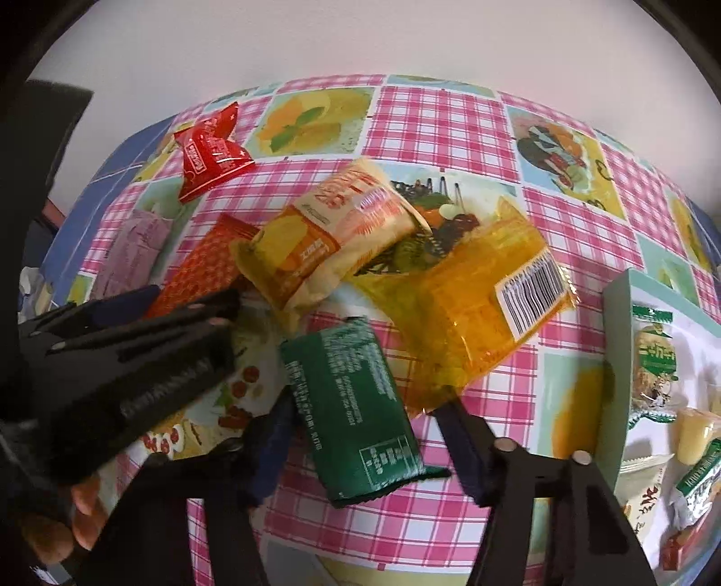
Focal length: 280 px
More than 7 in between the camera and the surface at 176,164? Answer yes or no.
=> Yes.
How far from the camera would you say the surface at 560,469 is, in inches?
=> 2.4 in.
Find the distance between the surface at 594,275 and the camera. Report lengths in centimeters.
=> 13.9 cm.
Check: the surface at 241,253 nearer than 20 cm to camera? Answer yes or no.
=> Yes.
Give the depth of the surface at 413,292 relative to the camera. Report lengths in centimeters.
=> 10.2 cm.
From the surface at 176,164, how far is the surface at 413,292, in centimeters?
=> 30.6 cm.
